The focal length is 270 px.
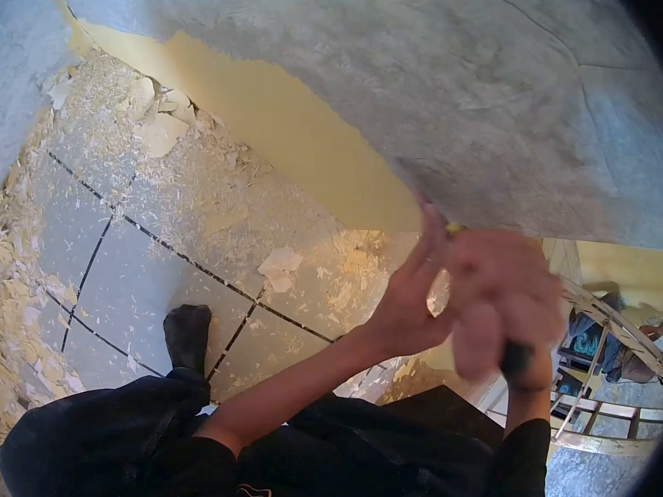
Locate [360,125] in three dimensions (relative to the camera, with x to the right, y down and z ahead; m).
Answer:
(0.029, -0.115, 0.227)

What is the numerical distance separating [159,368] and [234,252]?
31.7 centimetres

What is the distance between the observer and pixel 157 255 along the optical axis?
17.25 inches

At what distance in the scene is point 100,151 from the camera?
36.3cm

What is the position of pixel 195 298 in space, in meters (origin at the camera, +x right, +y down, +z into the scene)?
(-0.272, 0.102, 0.479)

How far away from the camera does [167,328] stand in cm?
44.6

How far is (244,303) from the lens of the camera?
516 mm

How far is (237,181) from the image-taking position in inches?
19.16

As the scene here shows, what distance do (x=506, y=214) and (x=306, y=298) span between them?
0.444 meters

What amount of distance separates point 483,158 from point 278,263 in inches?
17.42

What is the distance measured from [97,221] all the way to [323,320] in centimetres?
54.4

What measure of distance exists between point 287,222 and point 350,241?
0.149m

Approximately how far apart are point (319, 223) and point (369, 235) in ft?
0.413

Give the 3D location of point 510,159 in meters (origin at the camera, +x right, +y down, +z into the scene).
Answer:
(0.129, -0.062, 0.149)

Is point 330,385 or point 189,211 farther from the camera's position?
point 189,211

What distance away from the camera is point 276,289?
0.539 metres

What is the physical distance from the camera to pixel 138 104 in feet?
1.224

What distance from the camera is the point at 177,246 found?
1.494 ft

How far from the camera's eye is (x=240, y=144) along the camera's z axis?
18.33 inches
